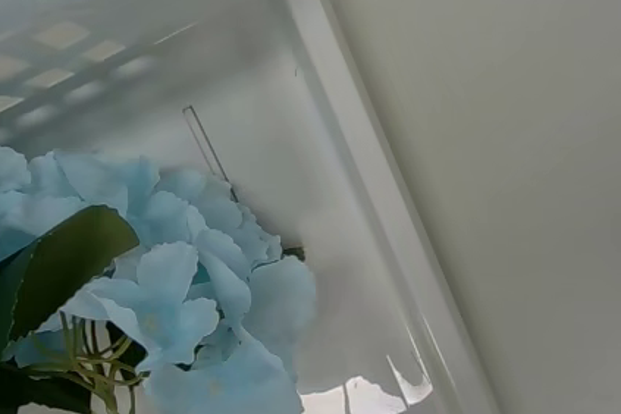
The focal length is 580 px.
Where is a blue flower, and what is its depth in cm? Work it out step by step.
Location: (159, 310)
Edge pixels: (129, 279), (175, 363)
Size in pixels = √((175 - 129)² + (363 - 279)²) = 96 px
Real size ≈ 3.0 cm
Depth = focal length · real size / size in pixels = 580 · 3.0 / 96 = 18.1 cm
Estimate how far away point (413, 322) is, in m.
0.278
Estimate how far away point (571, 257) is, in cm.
27.8
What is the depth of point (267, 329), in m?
0.215
